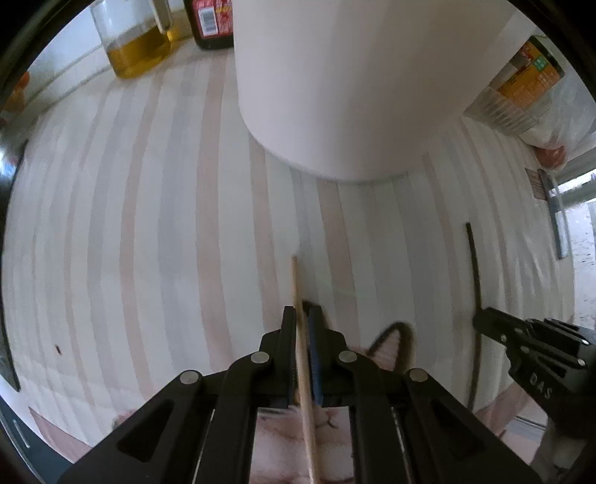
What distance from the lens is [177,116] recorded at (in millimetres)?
147

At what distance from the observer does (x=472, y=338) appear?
150 millimetres

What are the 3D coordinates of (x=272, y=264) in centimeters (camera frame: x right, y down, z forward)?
(-1.7, 0.7, 13.9)

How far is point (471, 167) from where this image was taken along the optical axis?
0.177 metres

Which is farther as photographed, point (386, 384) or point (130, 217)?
point (130, 217)

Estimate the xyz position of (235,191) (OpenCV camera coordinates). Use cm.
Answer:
(-4.3, -4.1, 14.4)

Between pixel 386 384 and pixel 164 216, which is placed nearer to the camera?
pixel 386 384

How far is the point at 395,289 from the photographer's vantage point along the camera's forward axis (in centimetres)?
14.6

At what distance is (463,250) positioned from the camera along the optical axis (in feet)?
0.521

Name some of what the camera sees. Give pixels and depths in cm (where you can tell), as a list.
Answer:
- dark bottle [212, 22]
- oil jar [134, 44]
- light wooden chopstick [298, 293]: 13.4 cm
- large white container [354, 86]
- dark chopstick [474, 268]: 15.8 cm

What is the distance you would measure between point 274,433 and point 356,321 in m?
0.094

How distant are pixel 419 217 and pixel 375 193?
40 millimetres

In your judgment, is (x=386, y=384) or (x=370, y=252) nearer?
(x=386, y=384)

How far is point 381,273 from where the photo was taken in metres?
0.147

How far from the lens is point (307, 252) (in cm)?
14.3

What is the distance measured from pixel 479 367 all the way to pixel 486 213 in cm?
15.1

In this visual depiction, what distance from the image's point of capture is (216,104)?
15.3 cm

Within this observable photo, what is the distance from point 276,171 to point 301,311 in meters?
0.093
